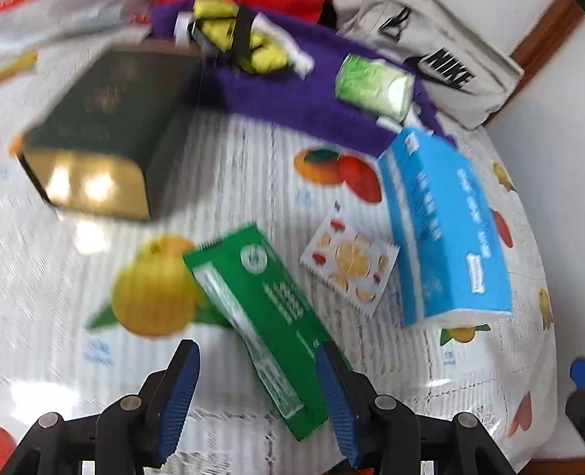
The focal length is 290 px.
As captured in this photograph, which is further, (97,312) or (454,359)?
(454,359)

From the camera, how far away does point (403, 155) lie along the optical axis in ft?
0.735

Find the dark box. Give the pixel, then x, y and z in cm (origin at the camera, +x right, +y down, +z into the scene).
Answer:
[106,130], at (-8.7, -5.5, 11.2)

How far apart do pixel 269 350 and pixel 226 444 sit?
5.9 cm

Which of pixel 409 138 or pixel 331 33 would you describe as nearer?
pixel 409 138

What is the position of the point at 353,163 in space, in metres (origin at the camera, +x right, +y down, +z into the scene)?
(0.055, -0.067, 0.253)

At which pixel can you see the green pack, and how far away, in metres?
(262, 318), 0.158 metres

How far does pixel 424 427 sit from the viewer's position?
6.3cm

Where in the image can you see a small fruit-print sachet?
[350, 264]

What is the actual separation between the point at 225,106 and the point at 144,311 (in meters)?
0.174

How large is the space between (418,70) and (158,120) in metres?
0.397

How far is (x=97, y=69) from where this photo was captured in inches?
5.08

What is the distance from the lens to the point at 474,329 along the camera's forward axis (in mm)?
225

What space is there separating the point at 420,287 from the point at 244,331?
4.87 inches

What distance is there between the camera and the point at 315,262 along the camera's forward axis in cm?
19.1

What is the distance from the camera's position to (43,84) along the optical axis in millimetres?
182

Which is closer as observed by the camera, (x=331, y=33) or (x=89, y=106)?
(x=89, y=106)

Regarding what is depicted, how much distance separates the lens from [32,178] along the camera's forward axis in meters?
0.115

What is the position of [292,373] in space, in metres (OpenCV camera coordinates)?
(0.001, 0.075, 0.148)

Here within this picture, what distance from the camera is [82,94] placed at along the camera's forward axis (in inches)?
4.61
